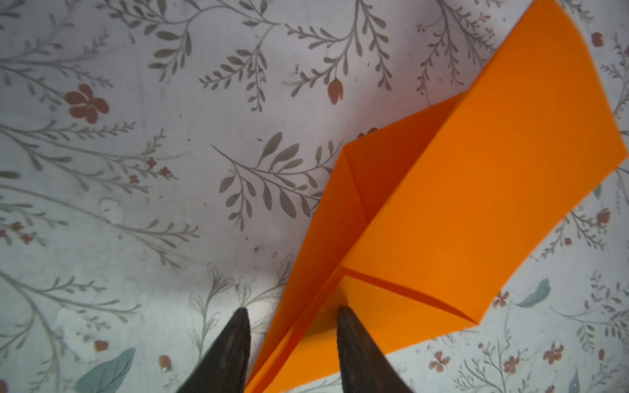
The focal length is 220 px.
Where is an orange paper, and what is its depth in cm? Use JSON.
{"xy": [453, 189], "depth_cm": 8.8}
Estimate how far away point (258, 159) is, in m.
0.105
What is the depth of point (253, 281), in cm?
11.3
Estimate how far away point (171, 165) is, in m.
0.099
